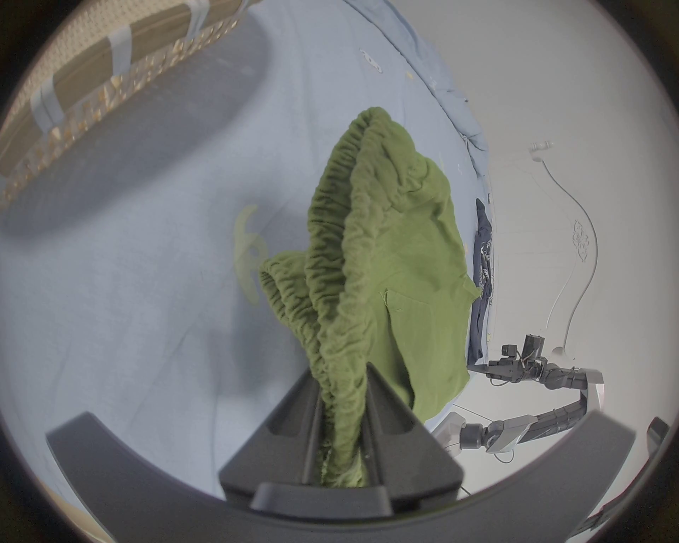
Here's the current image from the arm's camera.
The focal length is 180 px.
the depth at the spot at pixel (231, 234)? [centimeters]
9.3 cm
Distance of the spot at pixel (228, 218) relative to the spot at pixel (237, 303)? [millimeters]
49 mm
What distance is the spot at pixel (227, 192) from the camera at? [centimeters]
9.0 cm
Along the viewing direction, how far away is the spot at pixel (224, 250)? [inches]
3.6 in
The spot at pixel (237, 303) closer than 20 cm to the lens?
yep
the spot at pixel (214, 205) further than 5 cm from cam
yep
